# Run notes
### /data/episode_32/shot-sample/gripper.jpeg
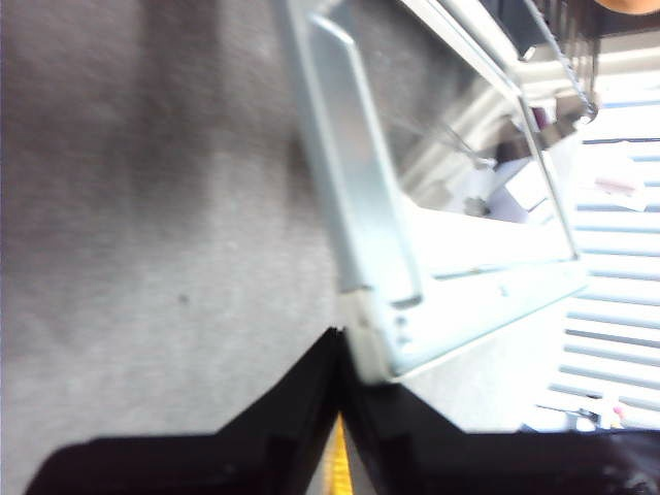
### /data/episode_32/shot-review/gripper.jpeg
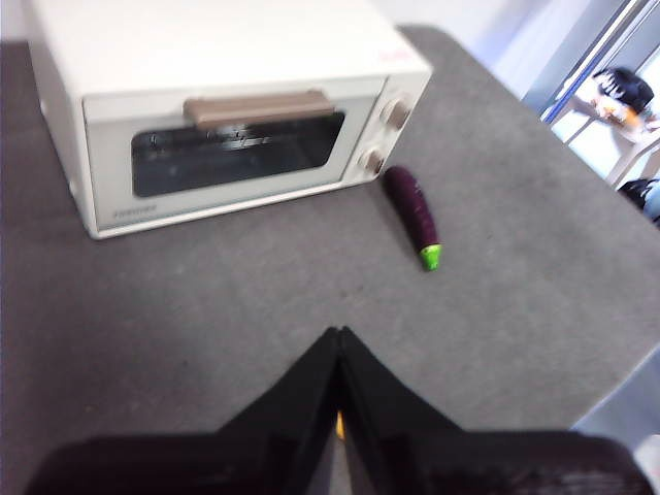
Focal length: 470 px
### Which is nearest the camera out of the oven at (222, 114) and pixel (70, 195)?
I'd say the oven at (222, 114).

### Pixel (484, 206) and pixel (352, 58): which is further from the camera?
Probably pixel (484, 206).

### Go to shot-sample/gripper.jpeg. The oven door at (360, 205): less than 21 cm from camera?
yes

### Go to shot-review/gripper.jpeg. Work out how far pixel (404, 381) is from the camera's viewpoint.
Close to 50.4 cm.

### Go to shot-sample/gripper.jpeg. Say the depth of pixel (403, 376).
I'd say 9.4 cm.

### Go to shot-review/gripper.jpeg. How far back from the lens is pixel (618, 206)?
Depth: 84.3 cm.

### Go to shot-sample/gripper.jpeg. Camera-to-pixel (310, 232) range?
Roughly 22.8 cm from the viewpoint.

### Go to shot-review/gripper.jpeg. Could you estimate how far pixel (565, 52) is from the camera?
Roughly 159.6 cm from the viewpoint.

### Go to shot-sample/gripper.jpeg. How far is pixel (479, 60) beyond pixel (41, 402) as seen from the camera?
Pixel (479, 60) sits 16.7 cm further back.

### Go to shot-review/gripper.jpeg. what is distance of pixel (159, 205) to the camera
Close to 47.2 cm.

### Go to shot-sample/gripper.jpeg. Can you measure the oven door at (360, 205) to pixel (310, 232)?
Best guess: 13.1 cm.

